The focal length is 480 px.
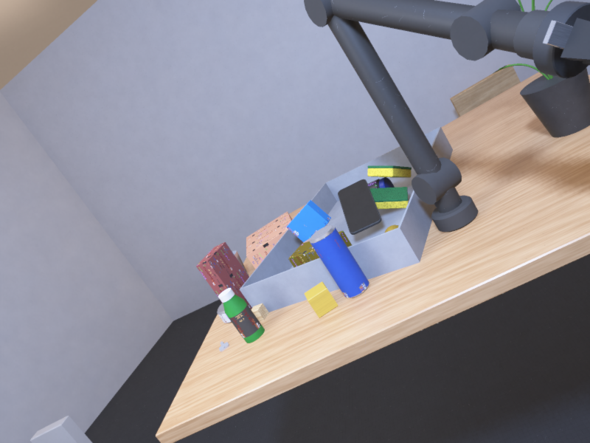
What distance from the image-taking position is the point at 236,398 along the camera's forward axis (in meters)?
0.80

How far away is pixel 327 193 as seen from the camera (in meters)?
1.52

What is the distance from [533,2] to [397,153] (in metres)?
0.55

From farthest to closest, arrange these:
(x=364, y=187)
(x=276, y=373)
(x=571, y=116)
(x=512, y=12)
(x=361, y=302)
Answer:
1. (x=364, y=187)
2. (x=571, y=116)
3. (x=361, y=302)
4. (x=276, y=373)
5. (x=512, y=12)

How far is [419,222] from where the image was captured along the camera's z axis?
923 millimetres

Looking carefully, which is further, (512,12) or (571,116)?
(571,116)

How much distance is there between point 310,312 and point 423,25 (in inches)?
21.35

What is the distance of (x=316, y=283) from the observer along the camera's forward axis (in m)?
0.96

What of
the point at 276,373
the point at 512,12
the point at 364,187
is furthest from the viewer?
the point at 364,187

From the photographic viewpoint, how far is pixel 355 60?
831 millimetres

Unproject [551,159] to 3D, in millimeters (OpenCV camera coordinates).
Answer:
(493, -118, 919)

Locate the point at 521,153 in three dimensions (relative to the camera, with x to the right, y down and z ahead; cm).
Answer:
(48.8, -14.6, 103.1)

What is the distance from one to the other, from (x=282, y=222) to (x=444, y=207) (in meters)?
0.65

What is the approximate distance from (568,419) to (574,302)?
538 millimetres

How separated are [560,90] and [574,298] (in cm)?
114.5

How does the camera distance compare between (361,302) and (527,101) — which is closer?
(361,302)

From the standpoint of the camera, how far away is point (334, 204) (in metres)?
1.53

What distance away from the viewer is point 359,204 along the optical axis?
1124 millimetres

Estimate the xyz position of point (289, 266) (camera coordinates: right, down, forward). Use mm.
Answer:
(-14, 116, 1221)

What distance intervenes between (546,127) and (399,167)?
326mm

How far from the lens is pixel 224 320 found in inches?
44.47

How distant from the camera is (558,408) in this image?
1421 mm
